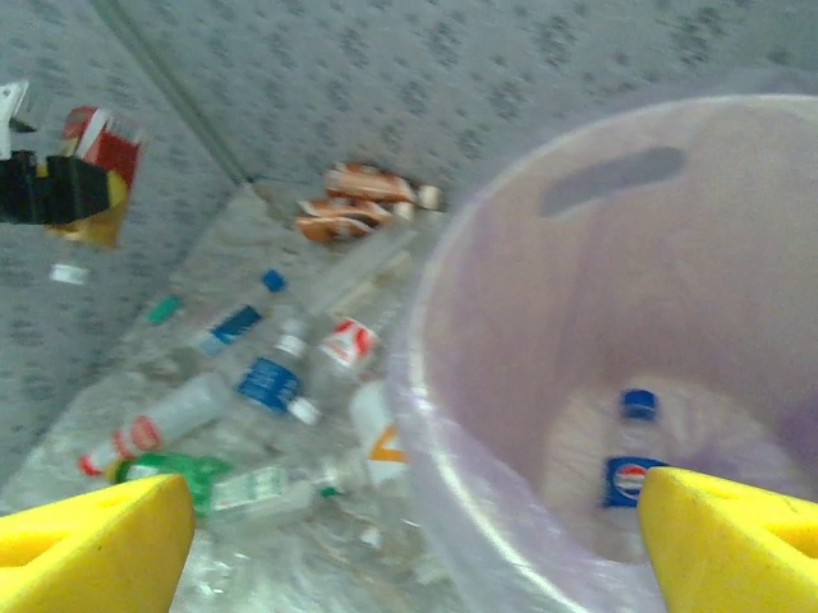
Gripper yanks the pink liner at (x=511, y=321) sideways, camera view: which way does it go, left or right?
Left.
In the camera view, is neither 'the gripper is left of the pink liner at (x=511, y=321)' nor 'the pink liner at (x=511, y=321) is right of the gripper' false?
Yes.
